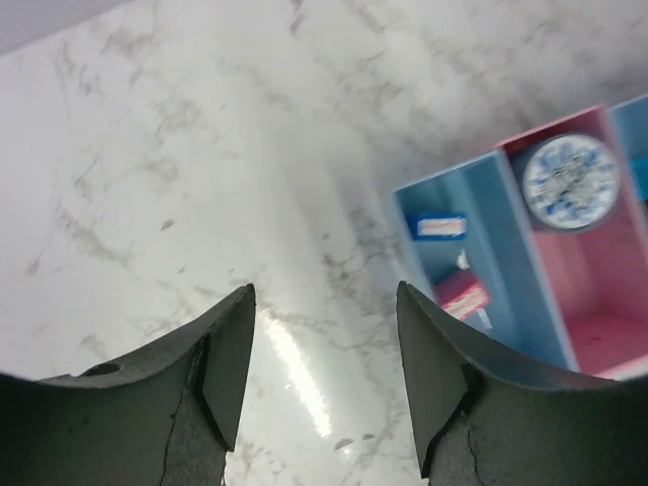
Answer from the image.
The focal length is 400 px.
Tell me the sideways offset of the blue eraser at pixel (428, 227) relative to the end effector. (Unit: meters) 0.07 m right
How far is the blue eraser at pixel (428, 227) beyond where the jaws currently end, along the gripper axis, in meters? about 0.10 m
Teleop check — nudging the hand 0.1 m forward, would it still be short of the pink eraser at pixel (462, 294)? no
Sideways adjustment for the pink eraser at pixel (462, 294), in meters? 0.09 m right
